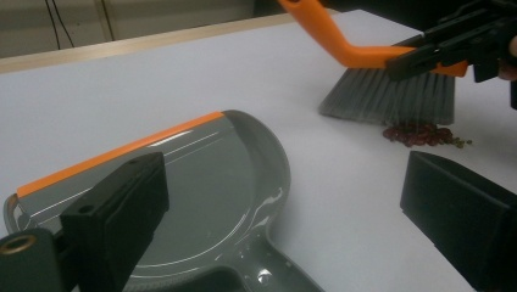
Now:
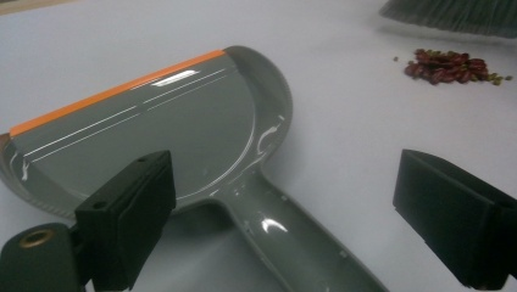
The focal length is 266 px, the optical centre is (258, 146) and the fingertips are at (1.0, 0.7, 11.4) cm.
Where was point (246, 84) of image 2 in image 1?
[244, 146]
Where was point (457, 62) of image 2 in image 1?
[427, 128]
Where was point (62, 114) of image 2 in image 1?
[69, 175]
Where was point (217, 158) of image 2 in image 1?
[220, 220]
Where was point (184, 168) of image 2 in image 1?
[188, 229]
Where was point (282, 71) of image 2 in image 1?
[275, 134]
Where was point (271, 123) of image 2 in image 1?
[270, 192]
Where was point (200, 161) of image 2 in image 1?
[203, 222]
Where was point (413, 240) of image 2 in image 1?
out of view
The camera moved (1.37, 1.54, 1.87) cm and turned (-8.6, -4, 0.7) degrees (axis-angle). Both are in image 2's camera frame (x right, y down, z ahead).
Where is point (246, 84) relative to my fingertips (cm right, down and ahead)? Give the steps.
Same point in image 1: (244, 146)
Lens distortion: small
With the camera's turn undone = (244, 146) rotated by (8.6, 4, -0.7) degrees = (262, 106)
Shift in y = 106 − 84 = 22 px
Pixels from centre = 106 − 146 = -40 px
Depth = (focal length × move down − pixels from centre × move ahead) / shift = (266 × 1.54 − (-40) × 1.87) / 22 = (409.64 − (-74.8)) / 22 = 484.44 / 22 = 22.0 cm
Right of the camera = (x − centre x) × depth / focal length = (246 − 258) × 22.0 / 266 = -1.0 cm
Down from the camera = (y − centre y) × depth / focal length = (84 − 146) × 22.0 / 266 = -5.1 cm
Offset = (right, down, depth) − fingertips = (-1.0, -5.1, 22.0) − (1.0, 0.7, 11.4) = (-2.0, -5.8, 10.6) cm
Between the fingers? no
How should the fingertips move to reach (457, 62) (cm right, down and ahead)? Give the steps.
Same point in image 1: (427, 128)
Lens distortion: small
With the camera's turn undone = (427, 128) rotated by (8.6, 4, -0.7) degrees = (458, 83)
Shift in y = 83 − 62 = 21 px
Pixels from centre = 83 − 146 = -63 px
Depth = (focal length × move down − pixels from centre × move ahead) / shift = (266 × 1.54 − (-63) × 1.87) / 21 = (409.64 − (-117.81)) / 21 = 527.45 / 21 = 25.1 cm
Right of the camera ≈ 19.0 cm
Down from the camera ≈ -8.0 cm
Offset = (right, down, depth) − fingertips = (19.0, -8.0, 25.1) − (1.0, 0.7, 11.4) = (18.0, -8.7, 13.7) cm
Between the fingers? no
